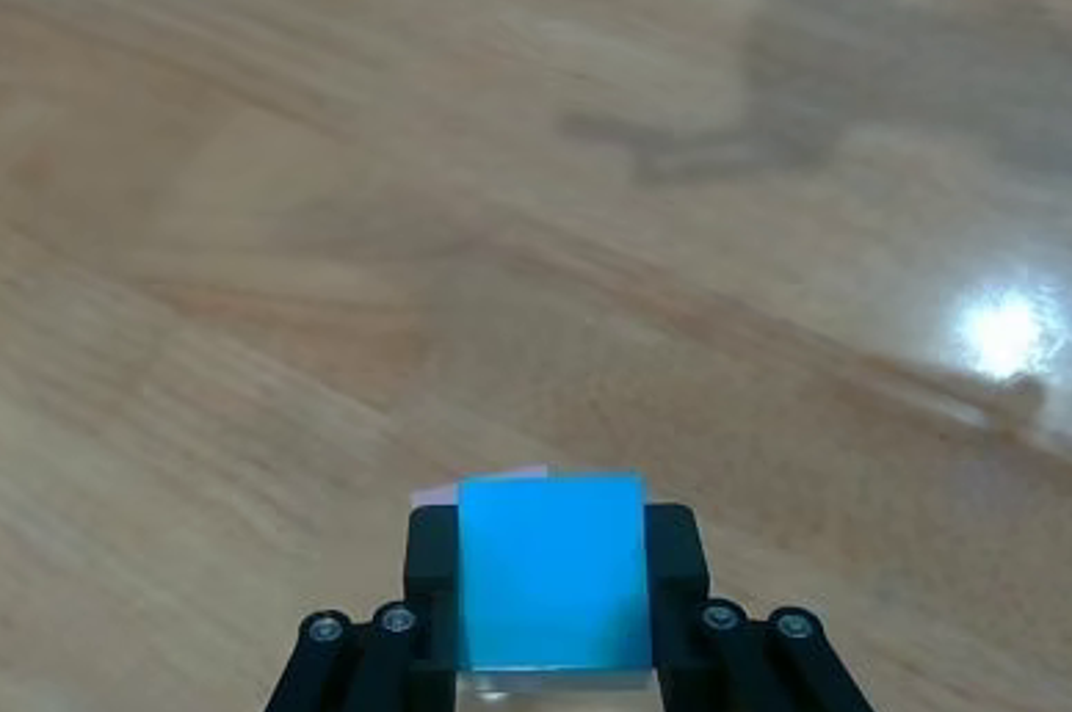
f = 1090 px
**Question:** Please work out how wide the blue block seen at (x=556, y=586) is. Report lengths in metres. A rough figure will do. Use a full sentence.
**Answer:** A gripper closing on the blue block seen at (x=556, y=586) needs an opening of about 0.03 m.

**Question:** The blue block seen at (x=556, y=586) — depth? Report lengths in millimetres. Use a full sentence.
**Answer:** Looking through the camera, the blue block seen at (x=556, y=586) is about 162 mm away.

